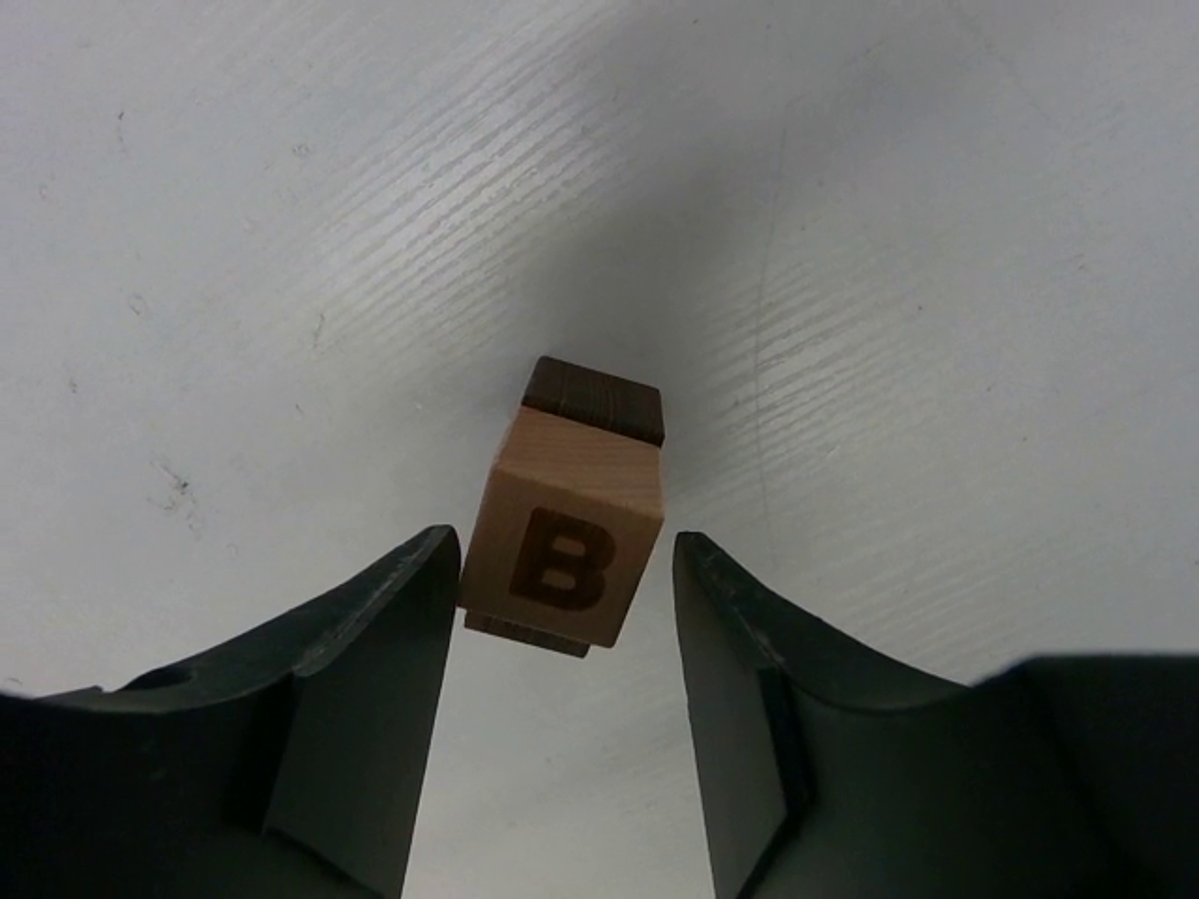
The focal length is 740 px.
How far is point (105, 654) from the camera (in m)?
0.215
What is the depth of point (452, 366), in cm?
17.3
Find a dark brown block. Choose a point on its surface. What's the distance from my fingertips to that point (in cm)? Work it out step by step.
Where the fingertips would meet: at (564, 544), depth ≈ 14.9 cm
Dark brown block: at (613, 403), depth ≈ 15.3 cm
Forward = object depth − fingertip depth = 15.3 − 14.9 = 0.4 cm
Right of the fingertips ≈ 1.0 cm
Down from the fingertips ≈ -2.9 cm
Distance = √(forward² + right² + down²) = √(0.4² + 1.0² + (-2.9)²) = 3.1 cm
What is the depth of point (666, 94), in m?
0.148
